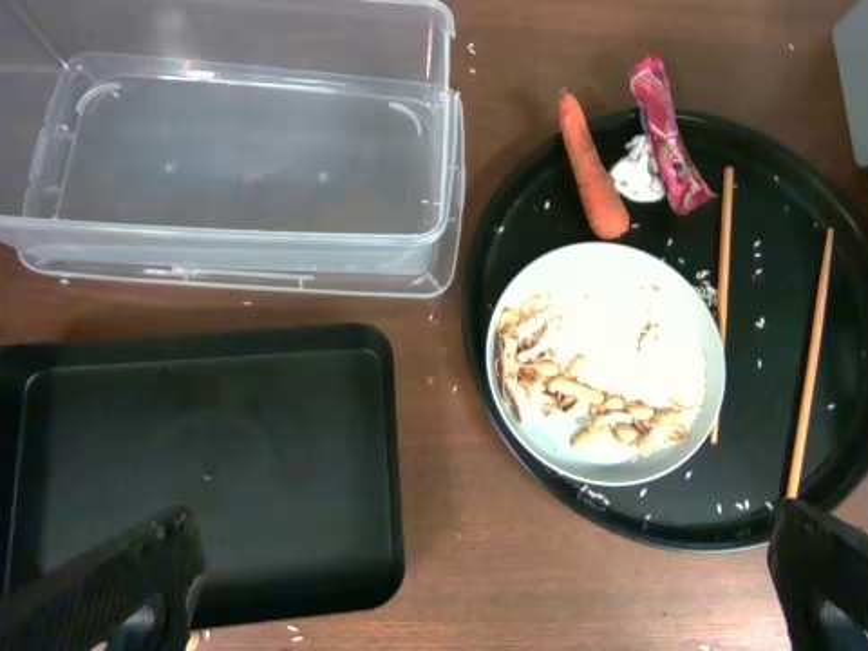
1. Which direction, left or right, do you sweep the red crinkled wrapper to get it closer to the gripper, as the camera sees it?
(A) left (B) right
(A) left
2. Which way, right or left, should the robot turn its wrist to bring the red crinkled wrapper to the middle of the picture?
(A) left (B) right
(B) right
